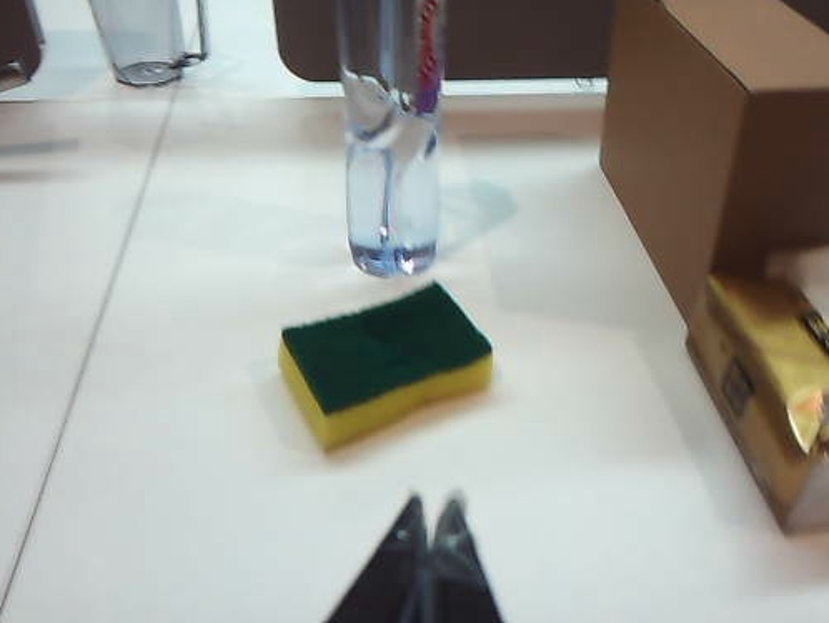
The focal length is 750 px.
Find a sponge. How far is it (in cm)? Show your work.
Location: (360, 368)
Endpoints: (294, 394), (472, 323)
Apparent size = √((472 − 294)² + (394 − 323)²) = 192 px
Actual size ≈ 10.7 cm
Distance from the camera = focal length × actual size / apparent size = 750 × 10.7 / 192 = 41.8 cm
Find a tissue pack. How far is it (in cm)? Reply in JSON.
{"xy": [821, 440], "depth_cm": 36.0}
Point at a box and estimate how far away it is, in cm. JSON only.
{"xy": [744, 127], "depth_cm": 41.3}
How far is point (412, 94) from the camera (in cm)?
45.8
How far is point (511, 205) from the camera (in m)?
0.623
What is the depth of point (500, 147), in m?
0.708
